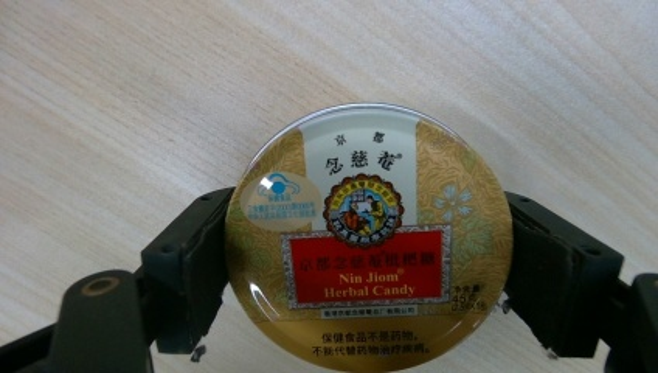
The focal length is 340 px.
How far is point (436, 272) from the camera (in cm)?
7.1
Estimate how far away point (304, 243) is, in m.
0.07
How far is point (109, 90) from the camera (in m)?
0.10
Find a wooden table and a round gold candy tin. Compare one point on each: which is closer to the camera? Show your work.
Wooden table: at (117, 94), depth ≈ 9.8 cm
Round gold candy tin: at (370, 240), depth ≈ 7.0 cm
Comparison: 7.0 < 9.8
Answer: round gold candy tin
